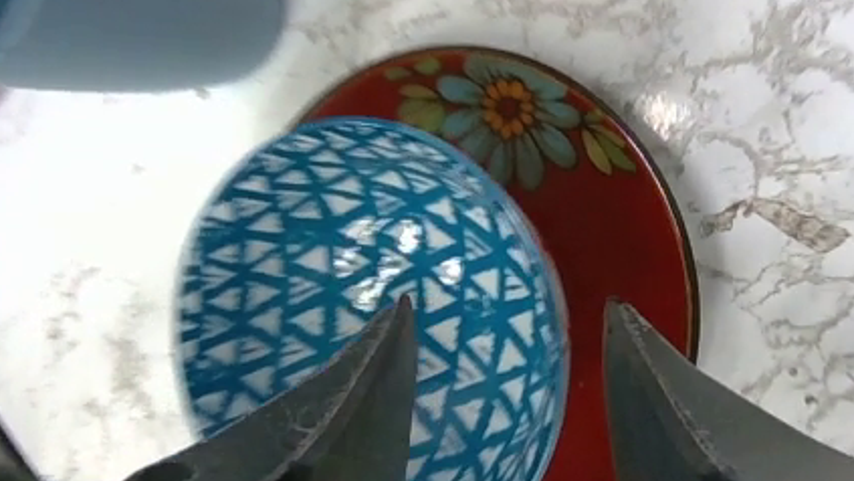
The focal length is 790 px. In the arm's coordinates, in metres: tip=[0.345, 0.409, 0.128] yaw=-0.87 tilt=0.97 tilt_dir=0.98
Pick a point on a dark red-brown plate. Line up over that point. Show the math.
Dark red-brown plate: pixel (570, 162)
Where the gripper would land: (563, 312)
Error right in the image ≈ -0.016 m
Error up in the image ≈ 0.041 m
Image right, in the arm's axes = (cos(yaw), sin(yaw)) = (cos(-0.87), sin(-0.87)) = (0.645, -0.764)
Image up, in the arm's axes = (-sin(yaw), cos(yaw)) = (0.764, 0.645)
Move = error right · image right + error up · image up = -0.016 · (0.645, -0.764) + 0.041 · (0.764, 0.645) = (0.021, 0.039) m
Goal = tip + move = (0.345, 0.409) + (0.021, 0.039) = (0.366, 0.448) m
Distance to move = √(0.021² + 0.039²) = 0.044 m
Lined up to begin with (within 0.02 m)? 0.044 ≥ 0.02, so no
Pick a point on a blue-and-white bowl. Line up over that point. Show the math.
Blue-and-white bowl: pixel (354, 213)
Where the gripper would land: (563, 312)
Error right in the image ≈ -0.077 m
Error up in the image ≈ 0.026 m
Image right, in the arm's axes = (cos(yaw), sin(yaw)) = (cos(-0.87), sin(-0.87)) = (0.645, -0.764)
Image up, in the arm's axes = (-sin(yaw), cos(yaw)) = (0.764, 0.645)
Move = error right · image right + error up · image up = -0.077 · (0.645, -0.764) + 0.026 · (0.764, 0.645) = (-0.030, 0.076) m
Goal = tip + move = (0.345, 0.409) + (-0.030, 0.076) = (0.315, 0.485) m
Distance to move = √((-0.030)² + 0.076²) = 0.082 m
Lined up to begin with (within 0.02 m)? 0.082 ≥ 0.02, so no
